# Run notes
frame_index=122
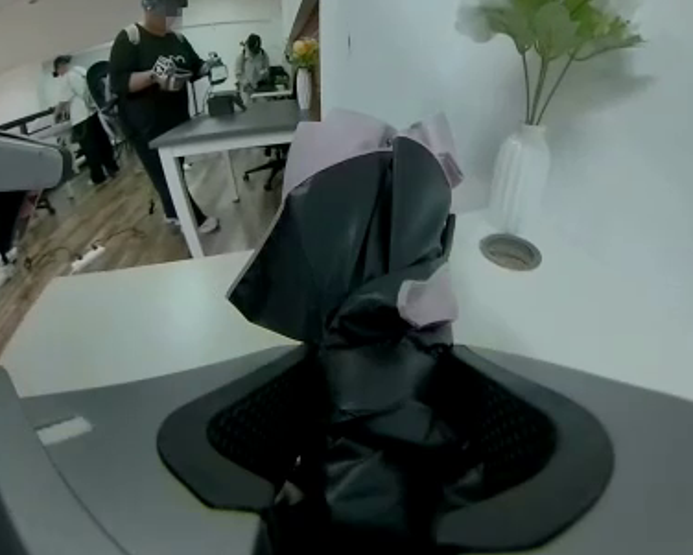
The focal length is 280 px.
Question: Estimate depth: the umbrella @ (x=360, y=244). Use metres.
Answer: 0.103

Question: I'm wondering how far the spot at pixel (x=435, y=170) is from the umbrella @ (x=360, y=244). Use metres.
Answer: 0.047

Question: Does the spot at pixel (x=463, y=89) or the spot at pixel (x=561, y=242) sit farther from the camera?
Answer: spot at pixel (x=463, y=89)

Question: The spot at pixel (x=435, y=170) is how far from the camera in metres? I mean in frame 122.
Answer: 0.109

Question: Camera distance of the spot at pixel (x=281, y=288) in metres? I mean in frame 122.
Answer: 0.113

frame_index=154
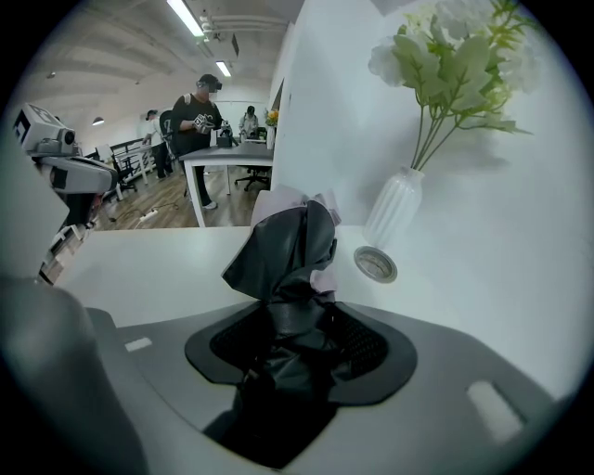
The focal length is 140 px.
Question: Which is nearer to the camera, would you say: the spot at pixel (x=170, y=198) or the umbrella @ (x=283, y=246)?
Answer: umbrella @ (x=283, y=246)

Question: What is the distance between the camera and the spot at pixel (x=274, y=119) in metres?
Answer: 0.967

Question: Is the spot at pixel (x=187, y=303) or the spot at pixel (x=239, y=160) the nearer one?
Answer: spot at pixel (x=187, y=303)

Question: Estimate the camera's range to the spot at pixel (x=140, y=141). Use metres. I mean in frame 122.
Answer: 1.354

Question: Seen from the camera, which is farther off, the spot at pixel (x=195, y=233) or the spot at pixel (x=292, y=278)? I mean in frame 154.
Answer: spot at pixel (x=195, y=233)

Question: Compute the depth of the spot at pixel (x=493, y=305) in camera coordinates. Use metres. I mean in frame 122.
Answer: 0.220

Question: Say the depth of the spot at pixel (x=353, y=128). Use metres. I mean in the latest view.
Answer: 0.288

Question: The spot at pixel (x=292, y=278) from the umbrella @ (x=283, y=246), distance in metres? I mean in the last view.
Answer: 0.025

